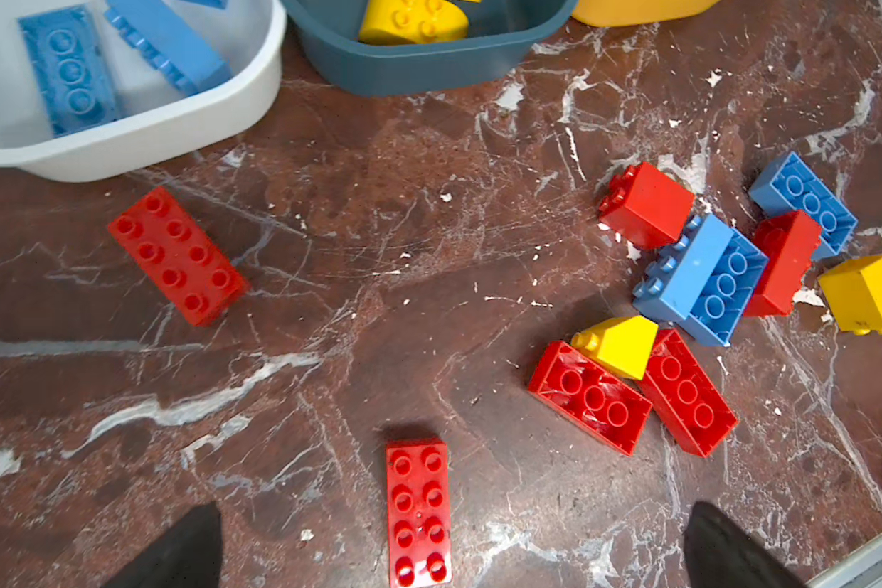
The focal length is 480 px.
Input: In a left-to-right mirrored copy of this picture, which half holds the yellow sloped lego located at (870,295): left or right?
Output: left
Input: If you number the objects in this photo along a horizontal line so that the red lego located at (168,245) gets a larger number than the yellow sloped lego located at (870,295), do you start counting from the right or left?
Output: right
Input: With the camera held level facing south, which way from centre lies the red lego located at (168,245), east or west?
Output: east
